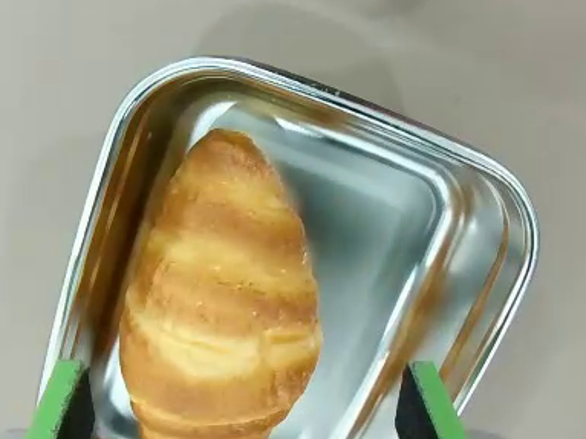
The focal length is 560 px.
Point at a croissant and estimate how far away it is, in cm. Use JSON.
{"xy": [221, 306], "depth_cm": 16.7}
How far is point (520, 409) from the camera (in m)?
0.222
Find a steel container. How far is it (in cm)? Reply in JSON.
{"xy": [485, 214], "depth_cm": 18.0}
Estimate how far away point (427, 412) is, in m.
0.111
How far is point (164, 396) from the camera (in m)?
0.171
